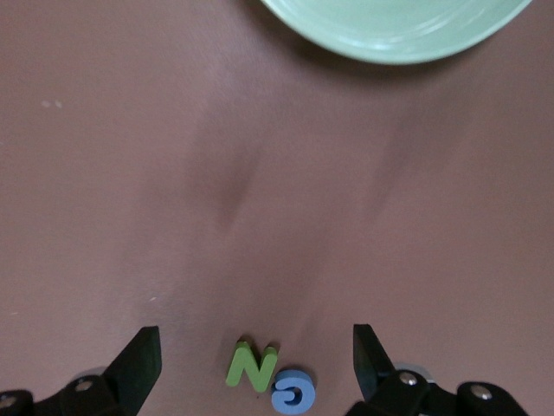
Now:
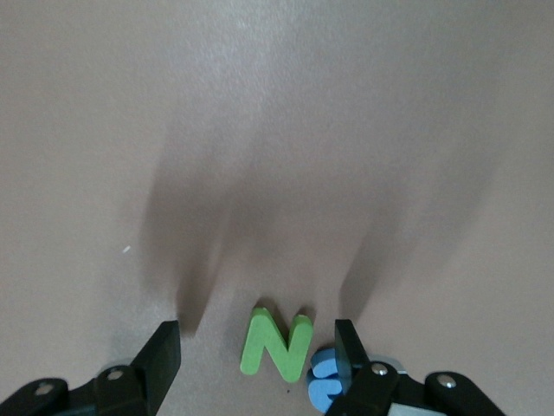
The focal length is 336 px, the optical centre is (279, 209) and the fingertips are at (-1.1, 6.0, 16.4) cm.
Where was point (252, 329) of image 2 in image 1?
[236, 356]
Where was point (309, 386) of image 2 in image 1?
[272, 395]
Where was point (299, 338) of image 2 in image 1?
[268, 362]
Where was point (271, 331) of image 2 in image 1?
[249, 357]
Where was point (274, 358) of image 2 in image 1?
[250, 375]
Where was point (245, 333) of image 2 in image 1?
[231, 358]
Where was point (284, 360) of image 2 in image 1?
[256, 377]
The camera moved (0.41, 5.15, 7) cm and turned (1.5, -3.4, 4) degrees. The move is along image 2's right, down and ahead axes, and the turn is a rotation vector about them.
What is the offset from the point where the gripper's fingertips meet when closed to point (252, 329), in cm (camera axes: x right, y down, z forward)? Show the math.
Same point in image 1: (236, 356)
Lens distortion: small
With the camera's turn undone = (236, 356) rotated by (-1.5, 3.4, -4) degrees = (266, 368)
Disparity in y = 368 - 329 = 39 px
Pixels from centre = 368 - 209 = 159 px
Depth = (focal length * move down - pixels from centre * move ahead) / disparity = (336 * 5.15 - 159 * 7) / 39 = (1730.4 - 1113) / 39 = 617.4 / 39 = 15.8 cm
Right of the camera = (x - centre x) * depth / focal length = (252 - 279) * 15.8 / 336 = -1.3 cm
Down from the camera = (y - centre y) * depth / focal length = (329 - 209) * 15.8 / 336 = 5.6 cm
Offset = (right, down, depth) - fingertips = (-1.3, 5.6, 15.8) - (-1.1, 6.0, 16.4) = (-0.2, -0.4, -0.6) cm
Would the fingertips close on that exact spot? yes
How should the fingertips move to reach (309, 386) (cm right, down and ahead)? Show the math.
Same point in image 1: (272, 395)
Lens distortion: small, but the shift is too small to rely on once the turn is undone
Depth: about 16.1 cm
Right of the camera = (x - centre x) * depth / focal length = (309 - 279) * 16.1 / 336 = 1.4 cm
Down from the camera = (y - centre y) * depth / focal length = (386 - 209) * 16.1 / 336 = 8.5 cm
Offset = (right, down, depth) - fingertips = (1.4, 8.5, 16.1) - (-1.1, 6.0, 16.4) = (2.5, 2.5, -0.3) cm
Would the fingertips close on that exact spot? no
